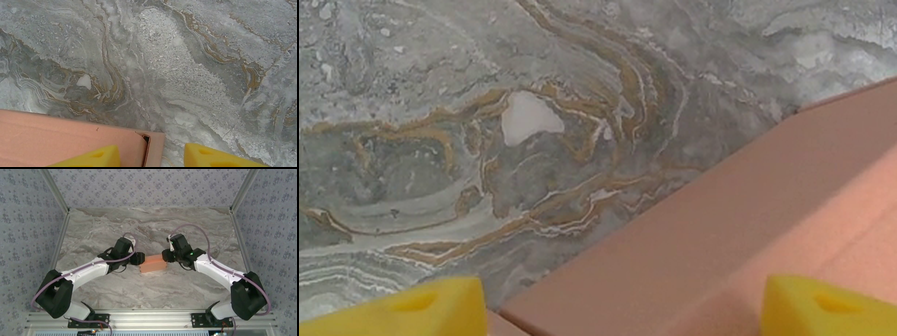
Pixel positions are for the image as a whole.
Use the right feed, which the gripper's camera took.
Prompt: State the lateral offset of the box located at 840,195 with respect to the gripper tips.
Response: Right by 4.4 centimetres

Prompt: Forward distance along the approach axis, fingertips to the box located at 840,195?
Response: 2.6 centimetres

